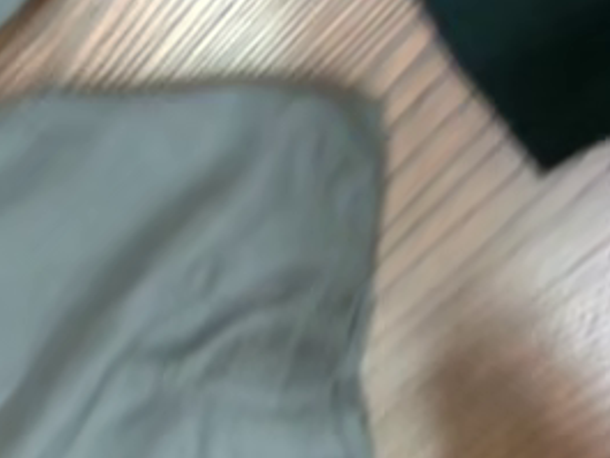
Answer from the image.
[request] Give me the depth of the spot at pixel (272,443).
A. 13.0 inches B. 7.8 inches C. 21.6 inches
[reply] A
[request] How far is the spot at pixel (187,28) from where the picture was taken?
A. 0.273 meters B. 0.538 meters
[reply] A
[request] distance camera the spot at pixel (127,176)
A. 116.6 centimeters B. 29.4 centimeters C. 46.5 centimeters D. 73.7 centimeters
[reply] B
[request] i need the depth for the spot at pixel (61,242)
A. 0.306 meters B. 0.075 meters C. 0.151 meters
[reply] A
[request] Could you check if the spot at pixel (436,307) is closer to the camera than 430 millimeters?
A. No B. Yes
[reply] B
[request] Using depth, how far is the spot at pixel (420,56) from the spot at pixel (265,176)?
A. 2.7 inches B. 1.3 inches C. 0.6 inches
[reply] A
